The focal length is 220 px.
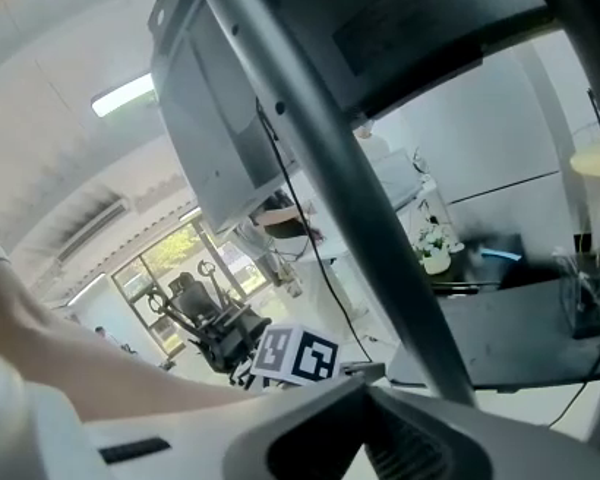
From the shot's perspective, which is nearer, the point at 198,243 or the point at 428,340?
the point at 428,340

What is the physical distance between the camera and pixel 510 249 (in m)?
0.596

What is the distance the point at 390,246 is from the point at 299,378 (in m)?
0.169

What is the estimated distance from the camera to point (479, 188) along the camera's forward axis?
73.4 centimetres

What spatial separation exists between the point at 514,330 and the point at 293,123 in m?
0.404

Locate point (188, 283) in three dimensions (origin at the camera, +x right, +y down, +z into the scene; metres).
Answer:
(-1.339, 0.475, 2.597)

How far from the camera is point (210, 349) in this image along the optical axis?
1.626m

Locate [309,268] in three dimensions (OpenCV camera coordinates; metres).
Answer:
(0.059, 0.188, 1.469)

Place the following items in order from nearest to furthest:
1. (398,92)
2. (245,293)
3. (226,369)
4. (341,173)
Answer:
1. (341,173)
2. (398,92)
3. (226,369)
4. (245,293)

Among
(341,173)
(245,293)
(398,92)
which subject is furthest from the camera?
(245,293)

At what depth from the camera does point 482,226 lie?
78.0cm

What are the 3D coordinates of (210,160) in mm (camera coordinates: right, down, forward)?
(-197, -170, 479)

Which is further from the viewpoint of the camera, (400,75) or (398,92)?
(398,92)

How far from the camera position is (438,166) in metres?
0.851

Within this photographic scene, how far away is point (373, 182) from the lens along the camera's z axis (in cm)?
16.2

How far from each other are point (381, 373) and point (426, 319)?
19.3cm

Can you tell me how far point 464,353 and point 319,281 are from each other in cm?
128.1

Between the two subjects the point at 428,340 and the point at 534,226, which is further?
the point at 534,226

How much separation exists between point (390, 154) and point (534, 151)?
2.040 feet

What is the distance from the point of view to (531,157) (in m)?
0.513

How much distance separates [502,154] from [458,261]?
48.2 cm

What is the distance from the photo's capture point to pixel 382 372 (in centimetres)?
29.6

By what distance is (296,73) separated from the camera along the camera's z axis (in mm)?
156
